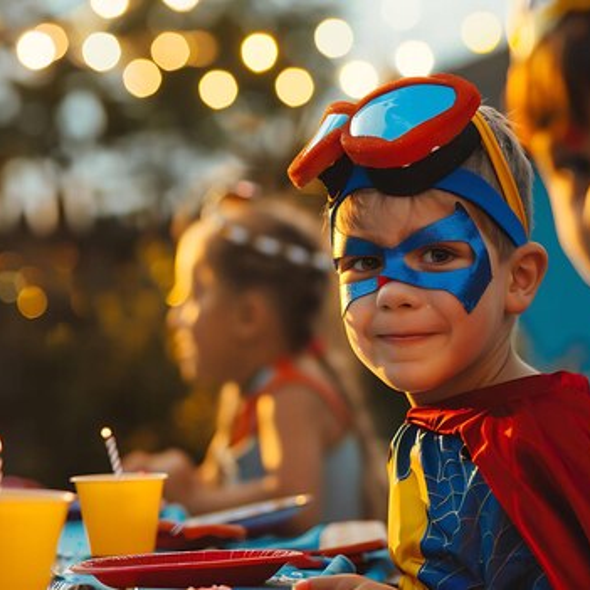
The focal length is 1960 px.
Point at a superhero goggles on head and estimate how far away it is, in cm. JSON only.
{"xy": [412, 148], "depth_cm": 130.9}
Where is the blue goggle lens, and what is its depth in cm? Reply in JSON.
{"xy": [400, 111], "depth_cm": 132.4}
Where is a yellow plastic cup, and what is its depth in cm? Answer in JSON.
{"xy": [120, 511], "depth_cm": 144.3}
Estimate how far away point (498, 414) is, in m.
1.326
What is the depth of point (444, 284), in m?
1.318
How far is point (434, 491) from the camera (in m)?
1.328
